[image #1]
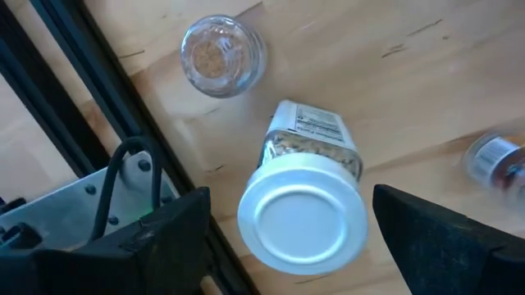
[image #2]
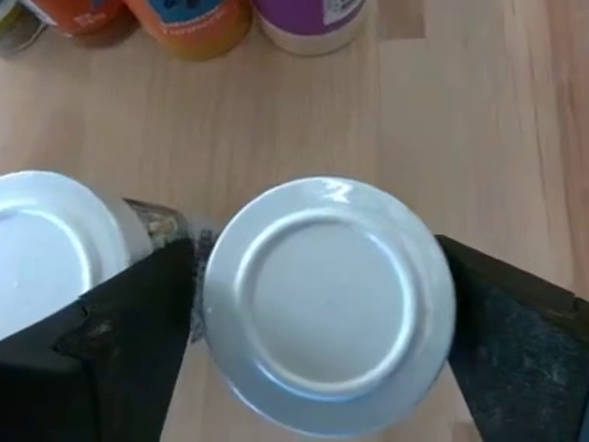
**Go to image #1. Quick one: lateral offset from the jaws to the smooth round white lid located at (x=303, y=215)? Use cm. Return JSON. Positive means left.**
{"left_cm": -0.2}

